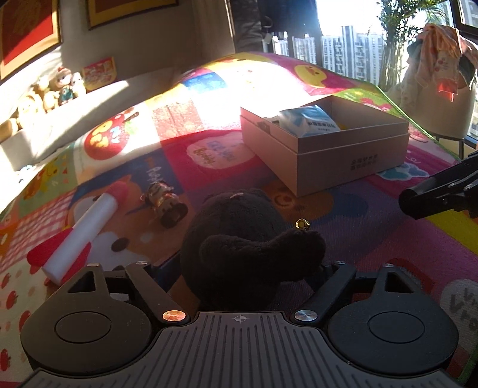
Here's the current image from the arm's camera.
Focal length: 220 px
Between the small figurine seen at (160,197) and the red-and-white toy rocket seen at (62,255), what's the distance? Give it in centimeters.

12.6

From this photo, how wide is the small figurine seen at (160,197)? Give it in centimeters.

2.9

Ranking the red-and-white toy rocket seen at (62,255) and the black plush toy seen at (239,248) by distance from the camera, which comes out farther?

red-and-white toy rocket

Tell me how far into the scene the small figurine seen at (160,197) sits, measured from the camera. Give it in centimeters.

23.1

